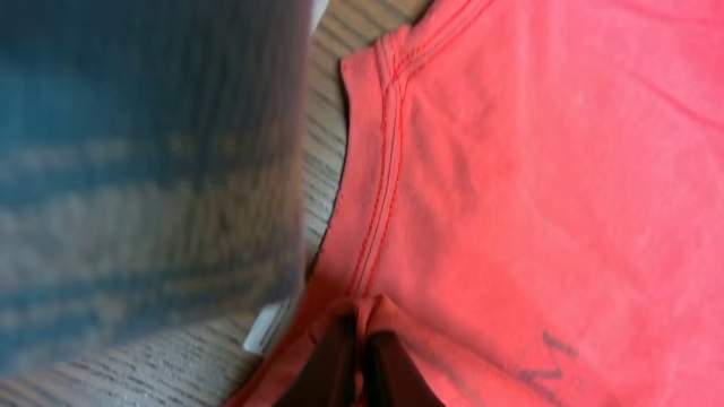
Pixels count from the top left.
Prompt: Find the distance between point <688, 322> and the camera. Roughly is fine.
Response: 18 cm.

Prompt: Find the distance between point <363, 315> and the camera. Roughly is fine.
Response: 14 cm.

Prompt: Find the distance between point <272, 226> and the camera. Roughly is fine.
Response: 13 cm.

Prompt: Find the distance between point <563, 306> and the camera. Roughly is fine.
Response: 16 cm.

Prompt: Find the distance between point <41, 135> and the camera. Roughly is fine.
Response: 11 cm.

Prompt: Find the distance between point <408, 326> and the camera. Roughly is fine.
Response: 15 cm.

